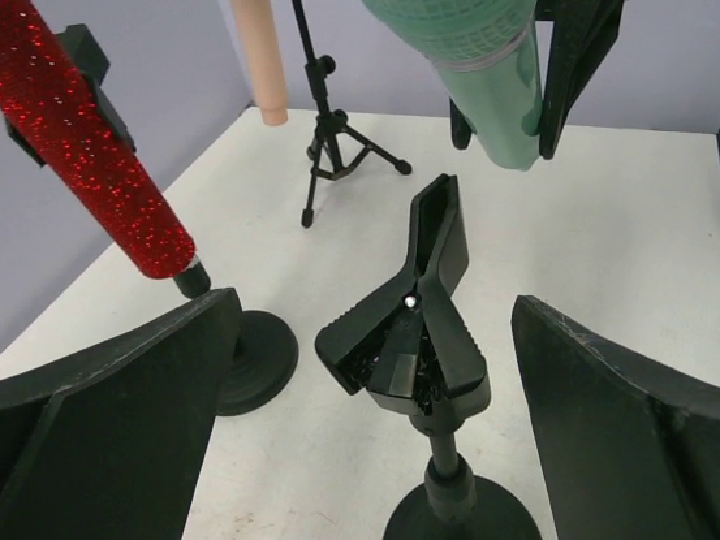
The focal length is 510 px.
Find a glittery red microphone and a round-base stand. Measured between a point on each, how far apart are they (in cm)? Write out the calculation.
Glittery red microphone: pixel (25, 70), depth: about 22.3 cm
Round-base stand: pixel (266, 355), depth: about 47.0 cm
Gap across the image: about 18.5 cm
Depth gap = 47.0 - 22.3 = 24.7 cm
Total distance = sqrt(gap across the image^2 + depth gap^2) = sqrt(18.5^2 + 24.7^2) = 30.9 cm
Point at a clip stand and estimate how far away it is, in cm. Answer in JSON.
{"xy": [405, 346], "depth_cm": 15.0}
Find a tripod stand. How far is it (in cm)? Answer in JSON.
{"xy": [332, 121], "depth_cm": 60.4}
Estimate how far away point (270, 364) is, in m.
0.463
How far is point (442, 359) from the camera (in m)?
0.142
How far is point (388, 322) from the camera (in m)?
0.153
